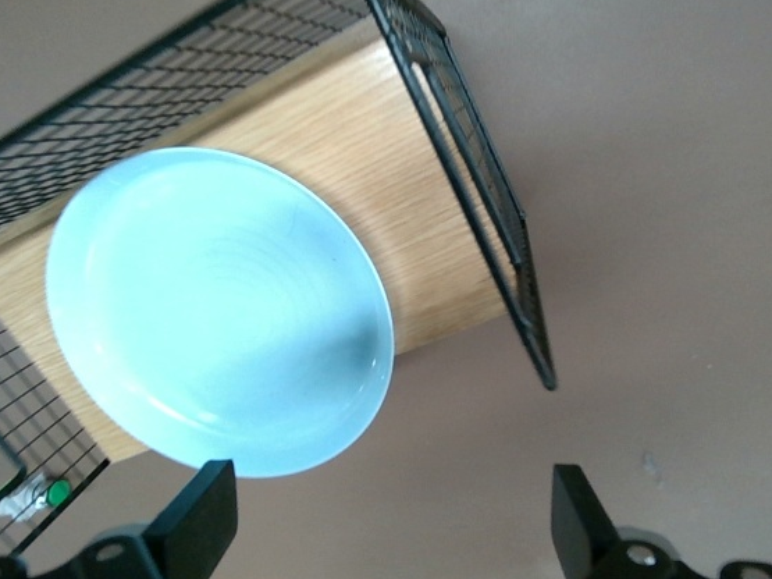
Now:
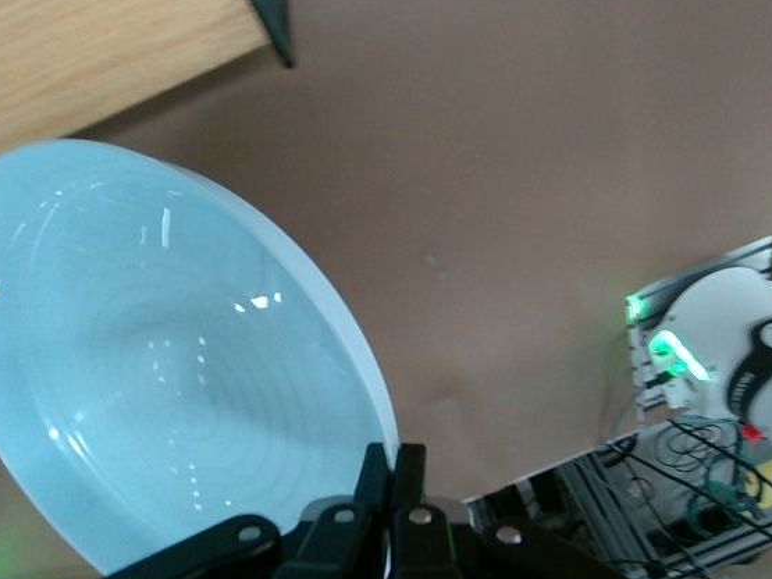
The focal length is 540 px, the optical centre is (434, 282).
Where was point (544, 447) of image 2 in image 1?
out of view
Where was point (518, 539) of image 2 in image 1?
on the gripper
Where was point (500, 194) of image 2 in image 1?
[736, 407]
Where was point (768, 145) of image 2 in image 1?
out of view
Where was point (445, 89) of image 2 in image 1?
[677, 301]
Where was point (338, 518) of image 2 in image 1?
on the gripper
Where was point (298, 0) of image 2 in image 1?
[534, 225]
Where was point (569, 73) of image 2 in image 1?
out of view
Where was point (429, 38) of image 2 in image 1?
[661, 254]
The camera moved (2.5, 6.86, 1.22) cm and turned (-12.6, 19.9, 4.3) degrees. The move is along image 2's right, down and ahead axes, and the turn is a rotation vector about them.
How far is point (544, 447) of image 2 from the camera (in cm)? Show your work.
In image 1: out of view, so can't triangulate
Depth ~ 76.3 cm
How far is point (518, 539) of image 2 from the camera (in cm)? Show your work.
In image 1: it moves with the camera, so can't triangulate
Depth ~ 10.7 cm
